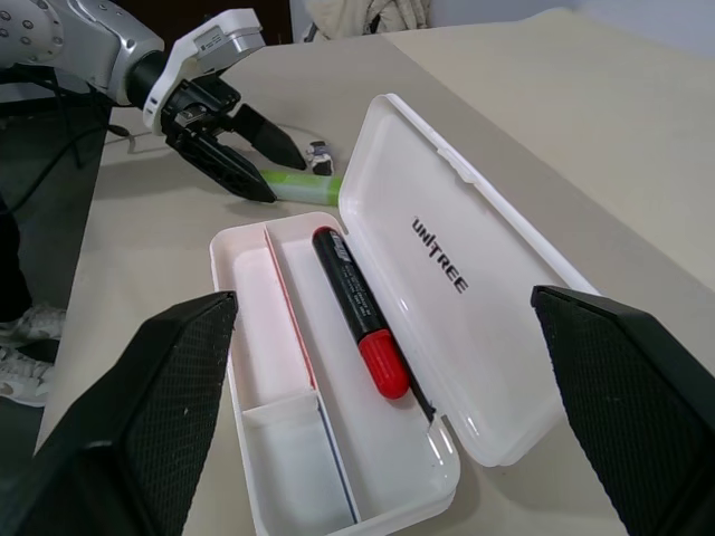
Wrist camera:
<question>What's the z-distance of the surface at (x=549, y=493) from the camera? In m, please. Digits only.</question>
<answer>0.136</answer>
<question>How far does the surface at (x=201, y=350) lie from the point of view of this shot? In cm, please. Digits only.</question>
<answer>7.7</answer>
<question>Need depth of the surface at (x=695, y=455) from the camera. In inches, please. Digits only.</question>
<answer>2.2</answer>
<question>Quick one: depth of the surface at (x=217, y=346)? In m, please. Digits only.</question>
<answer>0.086</answer>
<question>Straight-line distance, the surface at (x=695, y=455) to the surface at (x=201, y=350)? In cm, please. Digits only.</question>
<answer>7.3</answer>
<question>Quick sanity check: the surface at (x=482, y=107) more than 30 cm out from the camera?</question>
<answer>yes</answer>
